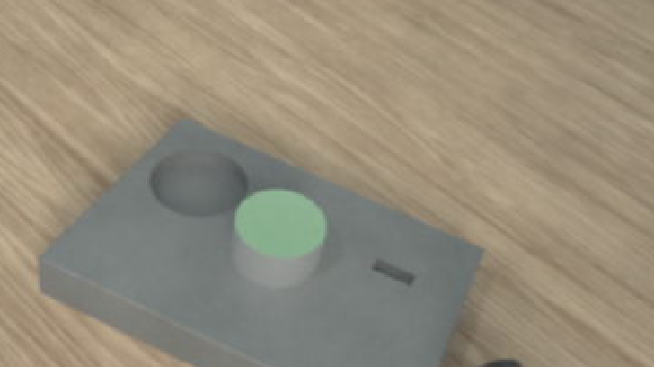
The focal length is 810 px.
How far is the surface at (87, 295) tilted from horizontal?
90°.

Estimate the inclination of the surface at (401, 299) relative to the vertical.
90°.

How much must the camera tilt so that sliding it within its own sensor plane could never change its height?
47°.

